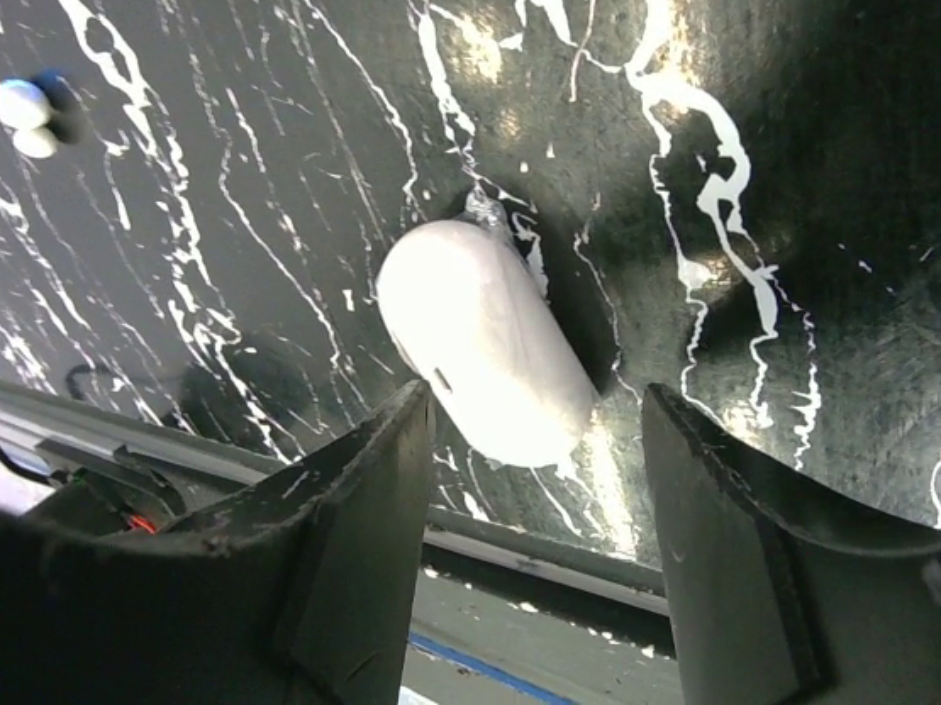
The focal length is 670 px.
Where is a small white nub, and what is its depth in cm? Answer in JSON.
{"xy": [19, 104], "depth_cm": 23.0}
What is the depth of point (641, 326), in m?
0.153
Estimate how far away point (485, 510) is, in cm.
23.2
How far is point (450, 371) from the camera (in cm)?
15.5
